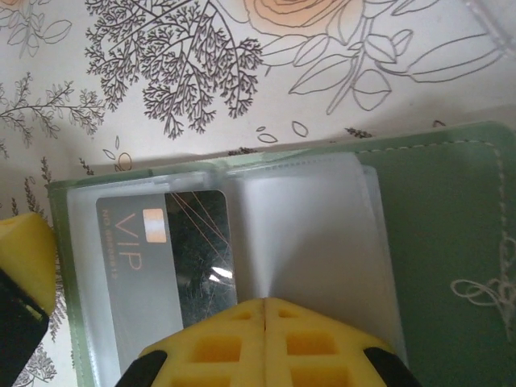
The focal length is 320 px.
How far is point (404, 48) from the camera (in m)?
0.074
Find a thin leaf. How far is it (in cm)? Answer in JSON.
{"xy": [332, 68], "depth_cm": 8.2}
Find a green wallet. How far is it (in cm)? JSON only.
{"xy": [448, 179], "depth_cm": 7.0}
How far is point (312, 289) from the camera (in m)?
0.087
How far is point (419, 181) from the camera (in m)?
0.072
